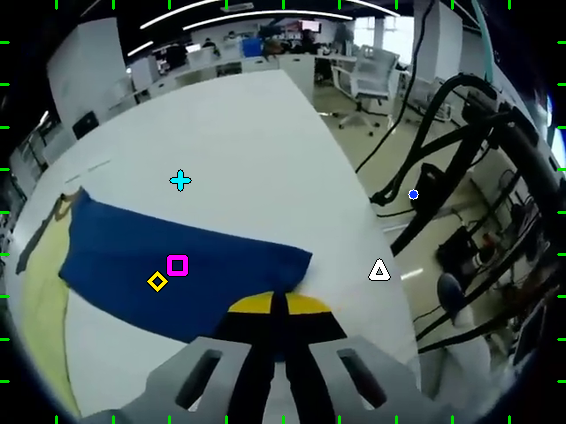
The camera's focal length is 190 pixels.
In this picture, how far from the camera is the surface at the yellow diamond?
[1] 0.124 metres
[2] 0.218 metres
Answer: [1]
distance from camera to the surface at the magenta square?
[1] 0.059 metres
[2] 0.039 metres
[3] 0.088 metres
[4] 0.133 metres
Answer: [4]
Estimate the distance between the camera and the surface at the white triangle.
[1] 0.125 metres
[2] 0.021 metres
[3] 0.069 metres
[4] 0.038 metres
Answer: [1]
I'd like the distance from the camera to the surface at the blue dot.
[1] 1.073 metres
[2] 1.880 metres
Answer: [1]
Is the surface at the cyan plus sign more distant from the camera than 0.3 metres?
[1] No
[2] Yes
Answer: [1]
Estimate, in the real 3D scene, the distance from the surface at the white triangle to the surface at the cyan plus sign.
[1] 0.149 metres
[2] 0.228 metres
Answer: [2]
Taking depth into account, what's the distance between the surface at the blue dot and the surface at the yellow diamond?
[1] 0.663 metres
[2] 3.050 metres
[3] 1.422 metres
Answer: [3]
